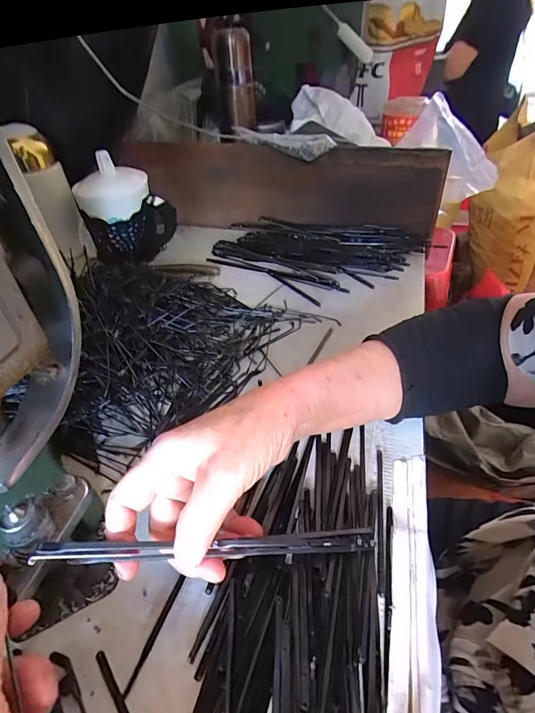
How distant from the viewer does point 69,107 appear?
508 mm

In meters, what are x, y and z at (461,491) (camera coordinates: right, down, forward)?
(0.291, 0.202, 0.599)

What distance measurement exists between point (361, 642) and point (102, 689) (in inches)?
5.37

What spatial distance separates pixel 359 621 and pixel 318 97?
28.98 inches

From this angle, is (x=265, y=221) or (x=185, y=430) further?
(x=265, y=221)

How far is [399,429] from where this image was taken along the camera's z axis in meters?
0.32

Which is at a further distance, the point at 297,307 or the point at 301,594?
the point at 297,307

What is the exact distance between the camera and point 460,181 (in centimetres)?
56.8

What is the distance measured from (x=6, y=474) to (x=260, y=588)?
5.89 inches

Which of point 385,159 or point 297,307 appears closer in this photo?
point 297,307

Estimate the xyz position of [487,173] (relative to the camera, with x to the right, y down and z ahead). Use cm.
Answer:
(32.1, -26.7, 58.3)

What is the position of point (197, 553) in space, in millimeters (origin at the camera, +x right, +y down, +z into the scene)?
(-37, 105, 213)

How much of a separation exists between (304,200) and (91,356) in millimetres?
371

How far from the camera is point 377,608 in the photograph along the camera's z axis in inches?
8.82

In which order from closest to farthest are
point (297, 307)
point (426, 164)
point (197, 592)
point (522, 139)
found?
point (197, 592) < point (297, 307) < point (426, 164) < point (522, 139)

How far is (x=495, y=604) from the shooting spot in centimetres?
30.0

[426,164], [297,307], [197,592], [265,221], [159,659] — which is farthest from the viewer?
[265,221]

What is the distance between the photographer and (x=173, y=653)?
21.6 centimetres

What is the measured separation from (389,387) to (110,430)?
0.722 feet

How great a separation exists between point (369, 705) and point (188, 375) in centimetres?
25.6

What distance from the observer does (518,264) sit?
4.990 feet

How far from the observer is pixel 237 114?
2.071 ft

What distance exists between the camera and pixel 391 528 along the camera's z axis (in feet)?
0.84
